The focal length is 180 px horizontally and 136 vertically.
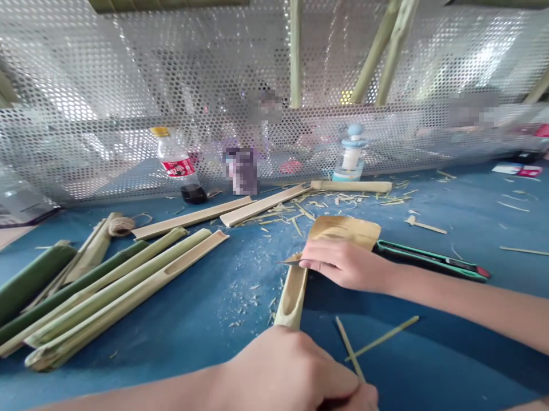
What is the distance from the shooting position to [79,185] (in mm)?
540

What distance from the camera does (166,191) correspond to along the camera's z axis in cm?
55.2

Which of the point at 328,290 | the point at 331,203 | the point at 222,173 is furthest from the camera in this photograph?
the point at 222,173

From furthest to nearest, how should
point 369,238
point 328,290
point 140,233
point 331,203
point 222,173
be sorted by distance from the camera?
point 222,173 → point 331,203 → point 140,233 → point 369,238 → point 328,290

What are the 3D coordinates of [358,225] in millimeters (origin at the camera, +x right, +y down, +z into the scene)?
(148, 46, 315)

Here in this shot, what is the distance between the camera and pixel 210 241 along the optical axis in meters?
0.339

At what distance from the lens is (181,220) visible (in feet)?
1.276

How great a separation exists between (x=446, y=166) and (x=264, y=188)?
66.0 cm

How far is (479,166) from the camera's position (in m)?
0.619

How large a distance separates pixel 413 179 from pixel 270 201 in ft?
1.542

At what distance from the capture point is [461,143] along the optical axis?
33.50 inches

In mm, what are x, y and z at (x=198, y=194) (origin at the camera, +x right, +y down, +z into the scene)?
(-205, -39, 492)

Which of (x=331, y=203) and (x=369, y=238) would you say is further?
(x=331, y=203)

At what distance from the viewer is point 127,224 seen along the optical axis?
0.383 metres

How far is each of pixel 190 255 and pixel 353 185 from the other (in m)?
0.441

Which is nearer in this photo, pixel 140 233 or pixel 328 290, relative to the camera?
pixel 328 290

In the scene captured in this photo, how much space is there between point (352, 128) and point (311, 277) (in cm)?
46.7

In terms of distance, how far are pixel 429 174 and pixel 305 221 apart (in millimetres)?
506

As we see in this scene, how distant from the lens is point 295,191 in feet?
1.674

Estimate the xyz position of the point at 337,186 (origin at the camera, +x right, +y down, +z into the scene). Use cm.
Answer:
(17.4, -7.1, 49.8)

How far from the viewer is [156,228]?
0.380 m

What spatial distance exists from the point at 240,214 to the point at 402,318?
33.8 centimetres
